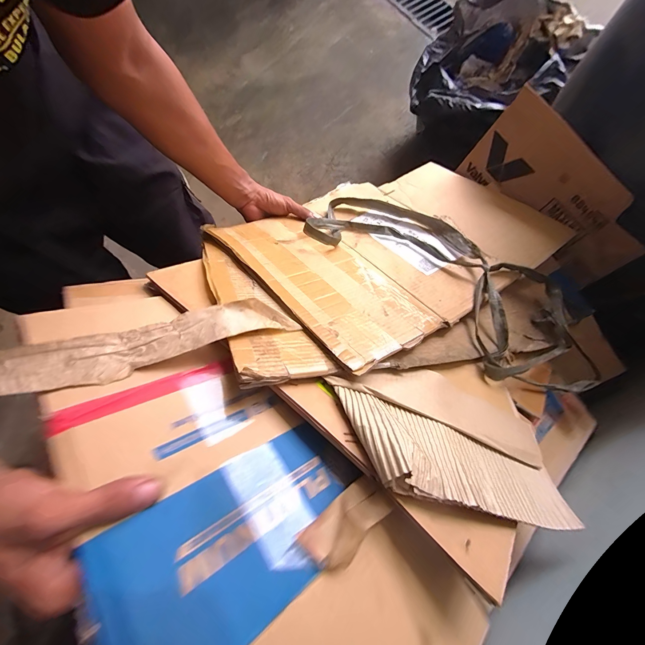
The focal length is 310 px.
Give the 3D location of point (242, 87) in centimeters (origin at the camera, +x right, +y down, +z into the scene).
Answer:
(-40.0, -117.1, 155.9)

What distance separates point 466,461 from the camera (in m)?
0.317

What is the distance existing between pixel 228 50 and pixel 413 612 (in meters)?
2.258

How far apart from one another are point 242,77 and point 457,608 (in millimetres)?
2058

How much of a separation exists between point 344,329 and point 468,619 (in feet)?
0.958

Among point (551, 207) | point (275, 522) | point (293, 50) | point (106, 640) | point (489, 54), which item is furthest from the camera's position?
point (293, 50)

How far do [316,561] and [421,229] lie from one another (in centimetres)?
54.8

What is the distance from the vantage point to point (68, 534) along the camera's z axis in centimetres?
20.7

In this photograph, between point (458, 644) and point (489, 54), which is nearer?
point (458, 644)

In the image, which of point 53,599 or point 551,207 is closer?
point 53,599

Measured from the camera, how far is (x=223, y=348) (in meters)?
0.364

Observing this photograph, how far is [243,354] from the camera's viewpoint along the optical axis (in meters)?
0.326

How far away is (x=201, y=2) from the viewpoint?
1.751 meters

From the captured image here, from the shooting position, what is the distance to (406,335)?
399 mm

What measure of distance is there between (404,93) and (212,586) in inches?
67.74

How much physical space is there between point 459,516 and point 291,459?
0.528 feet

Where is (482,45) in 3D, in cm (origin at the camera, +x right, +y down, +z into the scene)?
(56.7, -98.2, 110.9)

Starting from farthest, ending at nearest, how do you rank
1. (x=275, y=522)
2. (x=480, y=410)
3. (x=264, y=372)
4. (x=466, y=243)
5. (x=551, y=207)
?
(x=551, y=207) > (x=466, y=243) > (x=480, y=410) > (x=264, y=372) > (x=275, y=522)

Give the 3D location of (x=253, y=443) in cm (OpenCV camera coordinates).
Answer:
(-6.6, 11.5, 29.8)

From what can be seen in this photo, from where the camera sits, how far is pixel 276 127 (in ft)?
4.714

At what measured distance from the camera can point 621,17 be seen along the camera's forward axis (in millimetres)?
468

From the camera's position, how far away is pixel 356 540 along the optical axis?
0.811 ft

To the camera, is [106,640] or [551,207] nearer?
[106,640]
